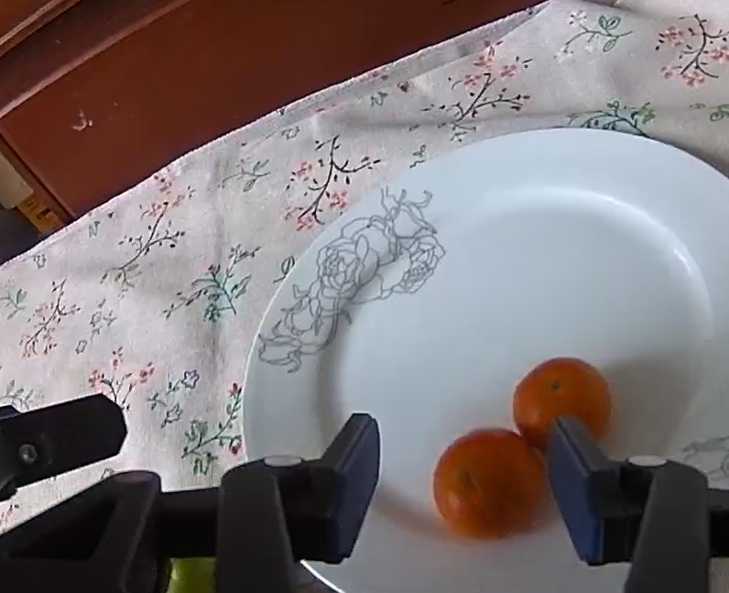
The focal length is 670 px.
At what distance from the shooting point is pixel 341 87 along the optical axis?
380 millimetres

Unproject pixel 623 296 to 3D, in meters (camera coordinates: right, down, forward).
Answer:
(0.091, 0.000, 0.229)

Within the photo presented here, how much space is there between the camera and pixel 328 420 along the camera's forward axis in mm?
252

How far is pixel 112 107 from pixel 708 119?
32.7 centimetres

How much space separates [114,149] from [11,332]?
0.14m

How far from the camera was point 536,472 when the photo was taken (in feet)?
0.61

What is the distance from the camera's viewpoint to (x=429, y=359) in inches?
9.91

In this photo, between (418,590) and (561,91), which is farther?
(561,91)

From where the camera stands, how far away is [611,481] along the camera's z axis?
9.7 centimetres

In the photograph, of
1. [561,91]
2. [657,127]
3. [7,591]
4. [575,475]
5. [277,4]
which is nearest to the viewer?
[7,591]

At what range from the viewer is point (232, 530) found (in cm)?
8.0

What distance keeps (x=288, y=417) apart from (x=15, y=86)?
0.28 metres

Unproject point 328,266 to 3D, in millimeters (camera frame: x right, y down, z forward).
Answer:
(-16, -13, 294)

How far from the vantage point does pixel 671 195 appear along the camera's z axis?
236mm

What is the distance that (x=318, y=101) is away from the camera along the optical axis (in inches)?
15.03

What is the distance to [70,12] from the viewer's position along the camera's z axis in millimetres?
331

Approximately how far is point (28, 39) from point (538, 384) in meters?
0.34

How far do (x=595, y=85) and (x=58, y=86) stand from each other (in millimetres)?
305

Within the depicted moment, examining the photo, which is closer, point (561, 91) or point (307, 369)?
point (307, 369)

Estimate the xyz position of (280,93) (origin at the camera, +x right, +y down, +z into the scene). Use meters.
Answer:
(-0.051, -0.117, 0.385)

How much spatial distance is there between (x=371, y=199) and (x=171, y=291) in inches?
4.85

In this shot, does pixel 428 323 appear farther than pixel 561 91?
No

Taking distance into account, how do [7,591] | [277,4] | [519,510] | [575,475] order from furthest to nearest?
1. [277,4]
2. [519,510]
3. [575,475]
4. [7,591]
